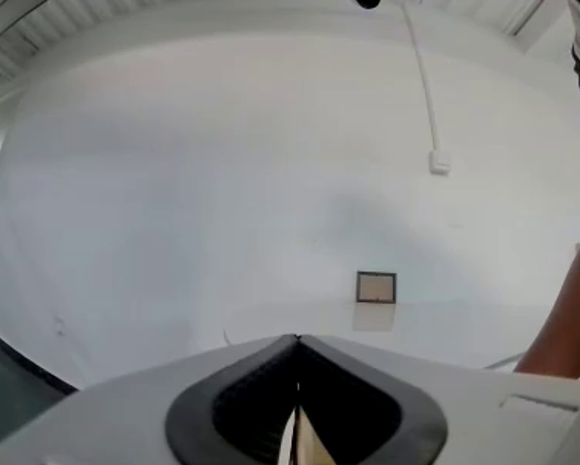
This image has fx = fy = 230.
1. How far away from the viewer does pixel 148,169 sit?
approx. 103.4 centimeters
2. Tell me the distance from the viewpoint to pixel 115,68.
approx. 119.1 centimeters
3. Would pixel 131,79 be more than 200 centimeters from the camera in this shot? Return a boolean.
false
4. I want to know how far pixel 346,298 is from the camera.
approx. 88.9 centimeters
